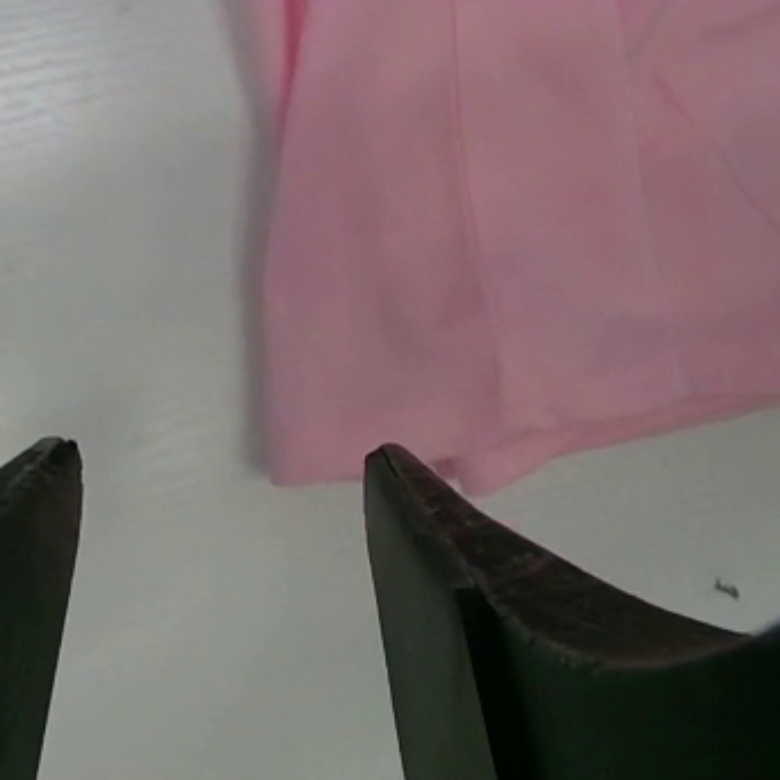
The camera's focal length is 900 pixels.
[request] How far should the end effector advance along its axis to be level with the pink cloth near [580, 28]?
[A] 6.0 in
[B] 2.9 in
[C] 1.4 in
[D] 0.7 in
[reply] A
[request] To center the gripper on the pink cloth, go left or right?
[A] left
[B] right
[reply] B
